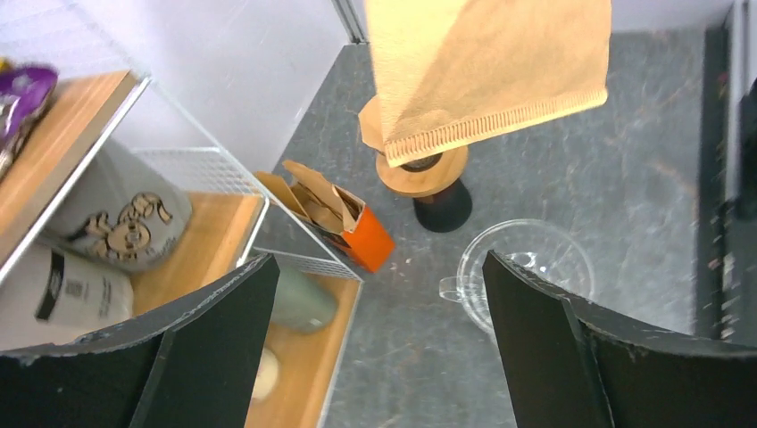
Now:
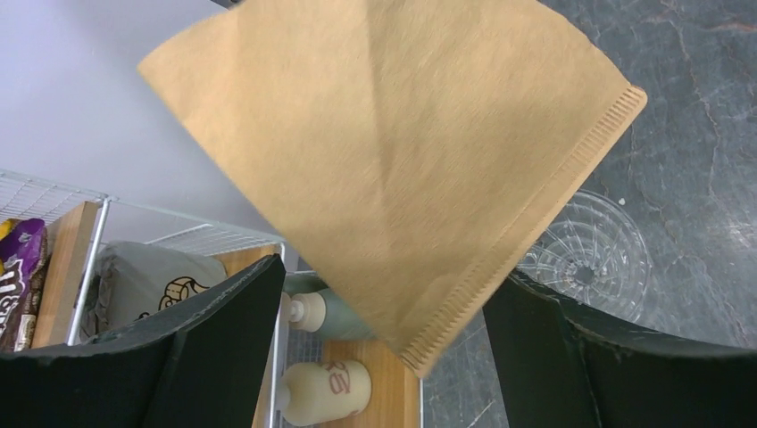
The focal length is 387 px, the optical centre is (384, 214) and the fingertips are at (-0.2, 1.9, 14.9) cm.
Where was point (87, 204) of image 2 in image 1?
[126, 77]
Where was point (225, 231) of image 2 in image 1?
[224, 163]
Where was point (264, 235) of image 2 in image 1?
[256, 184]
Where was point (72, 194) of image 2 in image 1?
[118, 58]
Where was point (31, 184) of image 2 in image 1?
[89, 28]
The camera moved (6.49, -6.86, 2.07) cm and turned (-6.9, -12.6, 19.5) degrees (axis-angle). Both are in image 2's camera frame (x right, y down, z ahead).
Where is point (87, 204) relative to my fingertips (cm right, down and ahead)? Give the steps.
Same point in image 1: (126, 77)
Lens distortion: small
Without the rotation = (126, 77) rotated by (6.9, 12.6, -19.5) degrees = (193, 117)
Shift in x = 193 - 87 = 106 px
Pixels from centre = 193 - 384 = -191 px
Depth = (focal length · move right - pixels from centre · move ahead) / shift = (387 · 6.49 - (-191) · 2.07) / 106 = (2511.63 - (-395.37)) / 106 = 2907 / 106 = 27.4 cm
Right of the camera ≈ -21.4 cm
Down from the camera ≈ -0.7 cm
Offset = (right, down, depth) - fingertips = (-21.4, -0.7, 27.4) - (-0.2, 1.9, 14.9) = (-21.2, -2.6, 12.5) cm
Would the fingertips close on that exact spot? no
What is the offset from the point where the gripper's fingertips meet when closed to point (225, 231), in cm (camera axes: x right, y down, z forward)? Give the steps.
Same point in image 1: (224, 163)
Lens distortion: small
Without the rotation = (224, 163) rotated by (6.9, 12.6, -19.5) degrees = (299, 160)
Shift in x = 299 - 225 = 74 px
Pixels from centre = 299 - 384 = -85 px
Depth = (focal length · move right - pixels from centre · move ahead) / shift = (387 · 6.49 - (-85) · 2.07) / 74 = (2511.63 - (-175.95)) / 74 = 2687.58 / 74 = 36.3 cm
Right of the camera = (x - centre x) · depth / focal length = (225 - 384) · 36.3 / 387 = -14.9 cm
Down from the camera = (y - centre y) · depth / focal length = (231 - 214) · 36.3 / 387 = 1.6 cm
Offset = (right, down, depth) - fingertips = (-14.9, 1.6, 36.3) - (-0.2, 1.9, 14.9) = (-14.7, -0.3, 21.4) cm
Would the fingertips close on that exact spot? no
